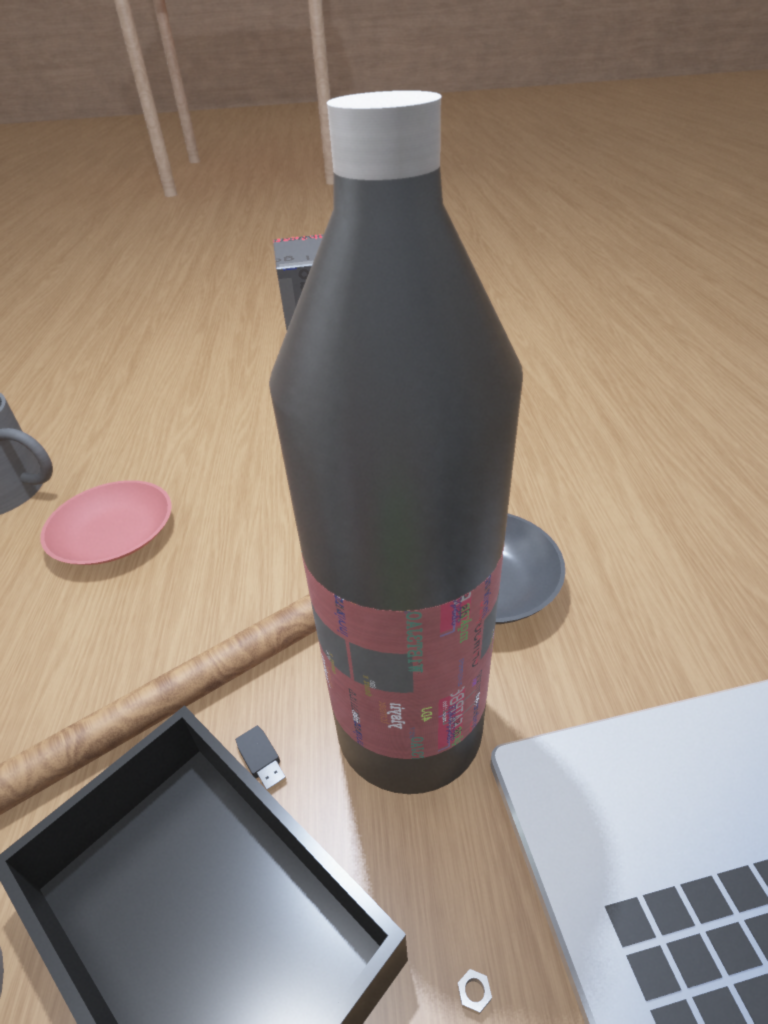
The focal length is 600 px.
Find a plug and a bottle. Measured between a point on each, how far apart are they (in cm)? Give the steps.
Plug: pixel (261, 757), depth: about 34.0 cm
Bottle: pixel (398, 451), depth: about 17.9 cm
Offset in the image plane: about 17.4 cm
Depth offset = 34.0 - 17.9 = 16.1 cm
Total distance = sqrt(offset in the image plane^2 + depth offset^2) = sqrt(17.4^2 + 16.1^2) = 23.7 cm
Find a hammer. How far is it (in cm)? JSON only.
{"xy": [150, 704], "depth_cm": 35.2}
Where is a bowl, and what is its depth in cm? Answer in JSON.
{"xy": [106, 522], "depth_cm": 51.0}
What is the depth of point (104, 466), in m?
0.58
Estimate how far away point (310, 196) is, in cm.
133.6
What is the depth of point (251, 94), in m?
2.54
